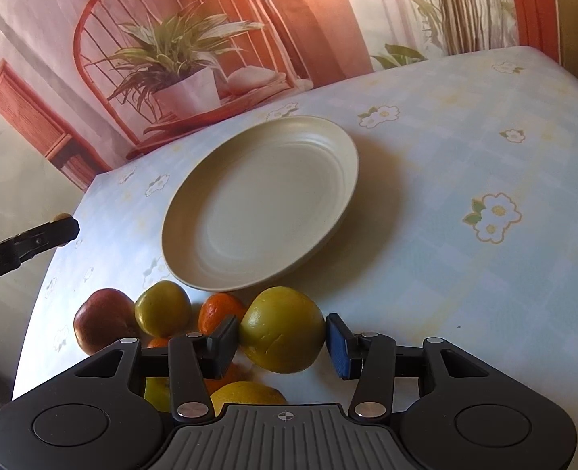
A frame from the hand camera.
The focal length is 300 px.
the green fruit at (x=281, y=334) vs the spot at (x=349, y=164) farther: The spot at (x=349, y=164)
more distant: the spot at (x=245, y=217) or the spot at (x=357, y=170): The spot at (x=245, y=217)
measured depth of the spot at (x=105, y=243): 15.0 inches
the spot at (x=369, y=41)/the spot at (x=406, y=152) closer to camera: The spot at (x=406, y=152)
the spot at (x=406, y=152) distance from the green fruit at (x=281, y=334): 7.9 inches
depth reading for the spot at (x=316, y=67): 18.4 inches
the spot at (x=105, y=243)–the spot at (x=316, y=67) distance: 17.4 inches
straight-line distance the spot at (x=357, y=170) to the spot at (x=369, y=41): 13.8 inches
